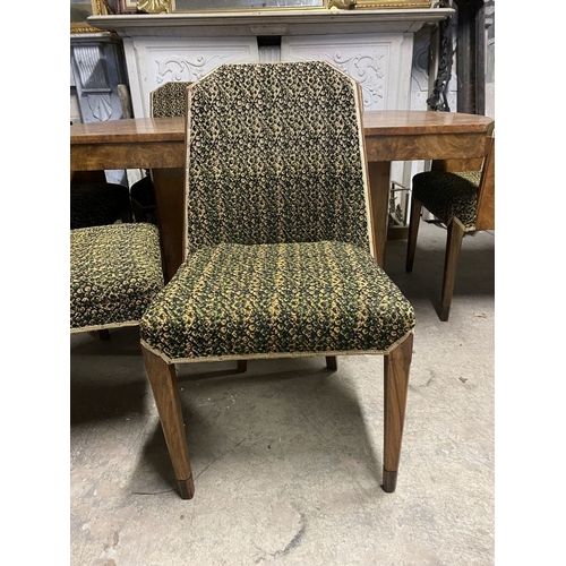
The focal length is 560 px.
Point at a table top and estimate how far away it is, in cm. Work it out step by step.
Pixel: (369, 127)
Endpoints: (70, 134), (491, 120)
Size in the image = sqrt((491 - 70)**2 + (134 - 120)**2) = 421 px
Actual size ~ 111.9 cm
Depth = focal length * actual size / size in the image = 560 * 111.9 / 421 = 148.8 cm
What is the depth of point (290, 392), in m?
1.485
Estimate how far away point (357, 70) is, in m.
2.603
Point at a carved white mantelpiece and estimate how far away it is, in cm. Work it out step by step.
Pixel: (279, 42)
Endpoints: (88, 22), (411, 52)
Size in the image = sqrt((411 - 88)**2 + (52 - 22)**2) = 324 px
Actual size ~ 146.2 cm
Depth = focal length * actual size / size in the image = 560 * 146.2 / 324 = 252.7 cm
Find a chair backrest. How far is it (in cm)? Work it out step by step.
Pixel: (275, 156)
Endpoints: (200, 79), (366, 247)
Size in the image = sqrt((366 - 200)**2 + (247 - 79)**2) = 236 px
Actual size ~ 54.8 cm
Depth = focal length * actual size / size in the image = 560 * 54.8 / 236 = 130.0 cm
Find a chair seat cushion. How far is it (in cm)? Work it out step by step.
Pixel: (276, 302)
Endpoints: (147, 309), (403, 298)
Size in the image = sqrt((403 - 147)**2 + (309 - 298)**2) = 256 px
Actual size ~ 47.8 cm
Depth = focal length * actual size / size in the image = 560 * 47.8 / 256 = 104.6 cm
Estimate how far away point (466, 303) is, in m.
1.921
